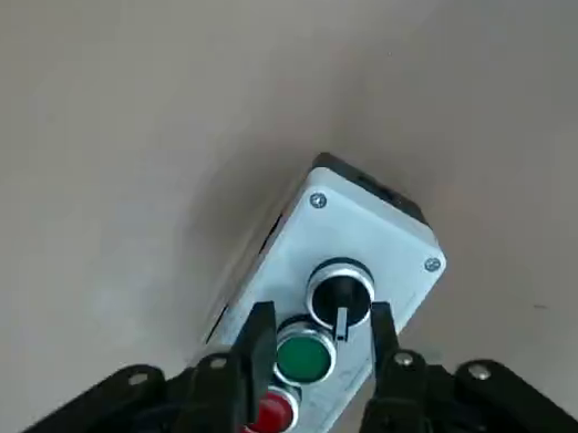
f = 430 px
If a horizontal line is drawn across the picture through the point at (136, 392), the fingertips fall above it.
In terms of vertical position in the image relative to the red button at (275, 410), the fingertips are further up.
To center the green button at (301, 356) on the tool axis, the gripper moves 1.2cm to the left and 2.8cm down.
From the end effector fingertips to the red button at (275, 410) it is 6.5cm.
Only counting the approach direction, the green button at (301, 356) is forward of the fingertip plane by 2.3cm.
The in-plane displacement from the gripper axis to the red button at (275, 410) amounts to 2.4cm to the left and 5.4cm down.
